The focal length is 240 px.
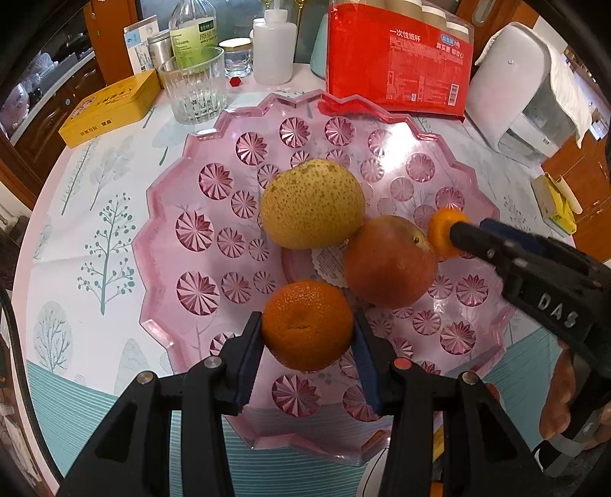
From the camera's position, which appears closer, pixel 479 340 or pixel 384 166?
pixel 479 340

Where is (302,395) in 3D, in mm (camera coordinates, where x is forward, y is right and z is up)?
(117, -1, -77)

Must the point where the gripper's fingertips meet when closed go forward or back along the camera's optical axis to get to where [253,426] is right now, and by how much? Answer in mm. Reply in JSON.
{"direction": "back", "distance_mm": 42}

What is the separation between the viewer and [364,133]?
0.20 meters

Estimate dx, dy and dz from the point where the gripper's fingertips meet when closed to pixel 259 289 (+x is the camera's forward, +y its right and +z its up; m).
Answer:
(0.036, -0.032, 0.013)

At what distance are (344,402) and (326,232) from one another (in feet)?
0.34

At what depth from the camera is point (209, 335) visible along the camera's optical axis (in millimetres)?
120

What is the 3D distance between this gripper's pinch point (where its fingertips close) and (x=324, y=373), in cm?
4.0

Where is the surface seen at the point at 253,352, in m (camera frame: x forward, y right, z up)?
(0.089, -0.020, -0.038)

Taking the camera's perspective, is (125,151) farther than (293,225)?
Yes

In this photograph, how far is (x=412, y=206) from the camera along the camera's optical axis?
0.663ft

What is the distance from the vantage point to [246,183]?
0.588 feet

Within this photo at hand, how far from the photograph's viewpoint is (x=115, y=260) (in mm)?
171

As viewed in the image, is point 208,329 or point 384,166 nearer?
point 208,329

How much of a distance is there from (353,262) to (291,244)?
44mm

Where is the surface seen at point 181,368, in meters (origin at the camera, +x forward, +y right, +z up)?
(0.094, -0.059, -0.053)

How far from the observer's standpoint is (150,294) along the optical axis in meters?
0.10

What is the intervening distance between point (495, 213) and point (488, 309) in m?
0.09

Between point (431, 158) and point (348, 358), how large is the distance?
0.19 metres

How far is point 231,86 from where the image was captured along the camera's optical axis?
0.28m

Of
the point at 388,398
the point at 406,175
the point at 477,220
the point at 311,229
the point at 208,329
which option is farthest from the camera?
the point at 406,175

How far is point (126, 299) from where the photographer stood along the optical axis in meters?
0.16

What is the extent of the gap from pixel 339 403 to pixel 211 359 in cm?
8.2

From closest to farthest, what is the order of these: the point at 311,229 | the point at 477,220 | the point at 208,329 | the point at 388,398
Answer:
the point at 388,398
the point at 208,329
the point at 311,229
the point at 477,220

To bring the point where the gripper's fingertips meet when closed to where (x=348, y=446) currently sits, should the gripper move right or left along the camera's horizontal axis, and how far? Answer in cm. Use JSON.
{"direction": "right", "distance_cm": 2.3}

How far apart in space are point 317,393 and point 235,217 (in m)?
0.14

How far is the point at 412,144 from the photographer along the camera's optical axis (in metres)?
0.19
